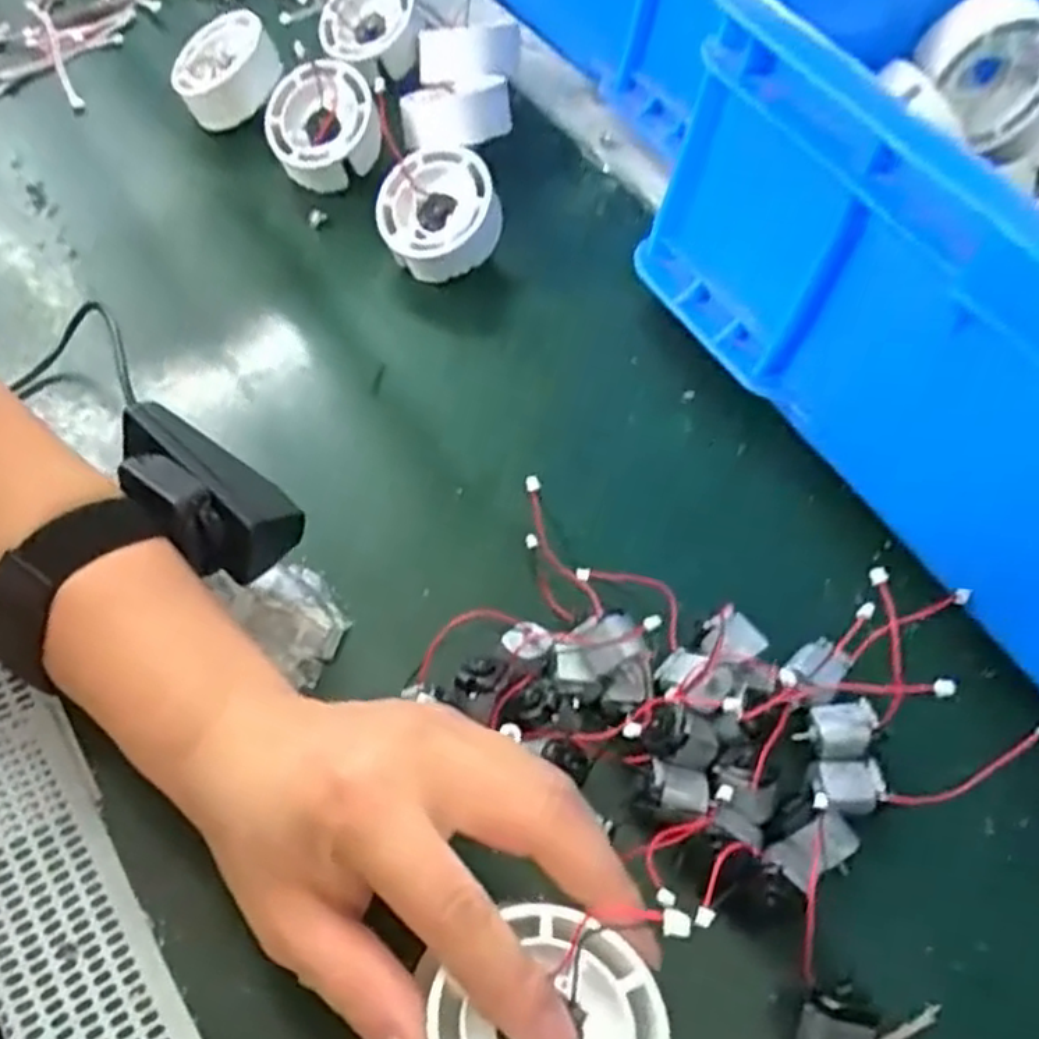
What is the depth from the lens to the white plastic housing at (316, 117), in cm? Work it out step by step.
Edges: (322, 58), (322, 194)
Physical span across the view ≈ 6.9 cm
Span in the image = 194 - 58 = 136 px
Focal length ≈ 930 px
Depth = focal length × physical span / span in the image = 930 × 6.9 / 136 = 47.2 cm
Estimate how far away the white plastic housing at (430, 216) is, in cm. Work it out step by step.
Edges: (440, 148), (440, 284)
Physical span across the view ≈ 6.5 cm
Span in the image = 284 - 148 = 136 px
Depth = focal length × physical span / span in the image = 930 × 6.5 / 136 = 44.4 cm
